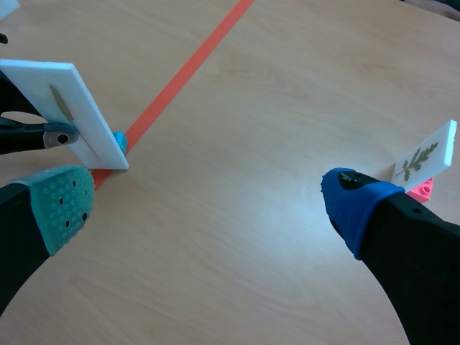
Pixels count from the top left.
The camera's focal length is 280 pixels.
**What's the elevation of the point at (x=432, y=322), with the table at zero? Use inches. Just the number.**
9.1

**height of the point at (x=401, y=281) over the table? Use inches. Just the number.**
8.8

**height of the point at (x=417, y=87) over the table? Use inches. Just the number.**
0.0

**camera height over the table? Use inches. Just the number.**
12.0

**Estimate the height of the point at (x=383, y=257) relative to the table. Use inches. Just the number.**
8.5

